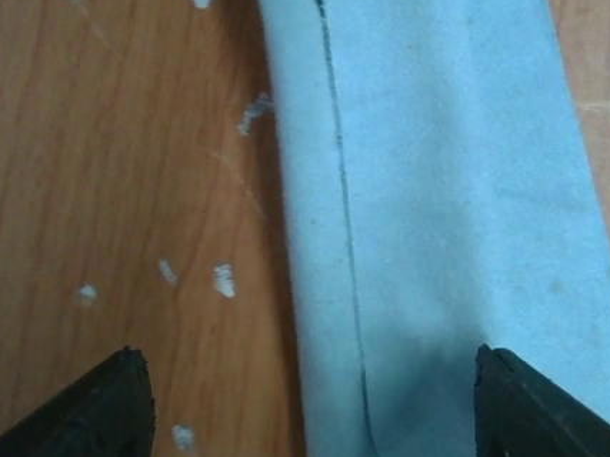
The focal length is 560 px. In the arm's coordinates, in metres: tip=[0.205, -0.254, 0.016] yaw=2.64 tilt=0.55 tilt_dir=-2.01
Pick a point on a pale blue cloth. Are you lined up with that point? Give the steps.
Pale blue cloth: at (446, 220)
Going straight down, the gripper lands at: (313, 376)
Offset right in the picture: about 0.025 m
Offset up in the picture: about 0.027 m
Picture right, in the arm's axes = (cos(yaw), sin(yaw)) = (cos(2.64), sin(2.64)) = (-0.877, 0.481)
Picture up, in the arm's axes = (-sin(yaw), cos(yaw)) = (-0.481, -0.877)
Move = offset right * picture right + offset up * picture up = 0.025 * (-0.877, 0.481) + 0.027 * (-0.481, -0.877) = (-0.035, -0.012) m
Target = tip + move = (0.205, -0.254) + (-0.035, -0.012) = (0.170, -0.266) m
Length of the move = sqrt((-0.035)^2 + (-0.012)^2) = 0.037 m
Lined up (within 0.02 m)? 0.037 >= 0.02, so no
